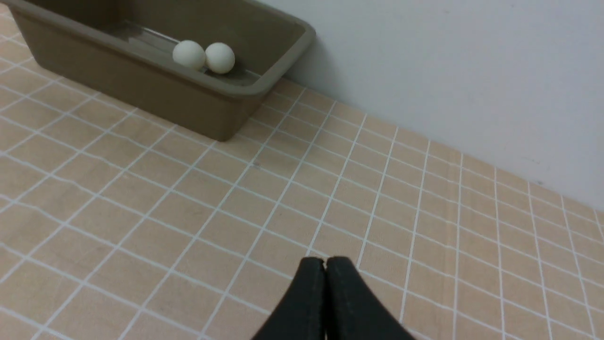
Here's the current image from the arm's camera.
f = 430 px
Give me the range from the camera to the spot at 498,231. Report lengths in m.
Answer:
0.505 m
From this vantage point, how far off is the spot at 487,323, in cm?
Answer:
40.0 cm
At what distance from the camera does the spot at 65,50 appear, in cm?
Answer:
45.2 cm
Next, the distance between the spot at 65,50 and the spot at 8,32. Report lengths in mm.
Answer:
148 mm
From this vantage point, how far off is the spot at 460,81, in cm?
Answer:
55.8 cm
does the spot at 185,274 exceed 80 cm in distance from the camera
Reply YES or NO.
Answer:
NO
